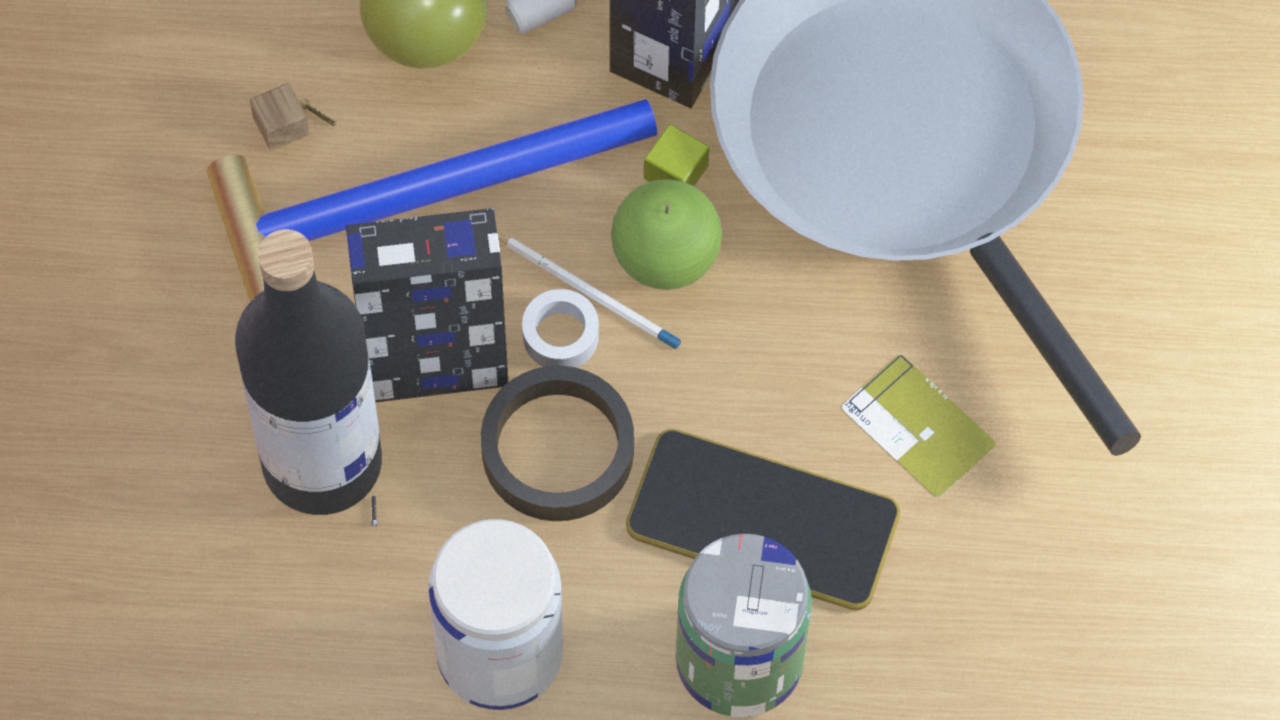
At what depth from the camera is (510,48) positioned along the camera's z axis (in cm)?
253.7

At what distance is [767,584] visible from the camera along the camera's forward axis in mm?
2259

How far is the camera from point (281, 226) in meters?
2.46

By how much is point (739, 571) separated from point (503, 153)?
366 millimetres

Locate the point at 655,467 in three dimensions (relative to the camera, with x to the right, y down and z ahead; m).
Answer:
(0.010, 0.067, 2.410)

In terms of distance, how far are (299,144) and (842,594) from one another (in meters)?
0.47

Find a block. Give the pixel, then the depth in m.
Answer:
(676, 157), 2.472 m

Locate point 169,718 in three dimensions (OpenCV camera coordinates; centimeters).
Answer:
(-28.7, 21.8, 235.0)

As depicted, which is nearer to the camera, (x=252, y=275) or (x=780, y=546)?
(x=780, y=546)

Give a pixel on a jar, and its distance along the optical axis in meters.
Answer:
(742, 625), 2.248 meters

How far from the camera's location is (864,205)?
2.49 m

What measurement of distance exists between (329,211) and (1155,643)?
0.59 meters

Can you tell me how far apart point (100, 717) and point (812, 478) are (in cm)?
46.3

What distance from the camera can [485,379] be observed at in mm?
2424

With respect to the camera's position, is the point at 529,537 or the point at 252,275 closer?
the point at 529,537

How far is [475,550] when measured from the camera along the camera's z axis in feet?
7.38

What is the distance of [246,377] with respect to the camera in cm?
224.6

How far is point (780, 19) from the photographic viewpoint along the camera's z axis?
2.53 metres
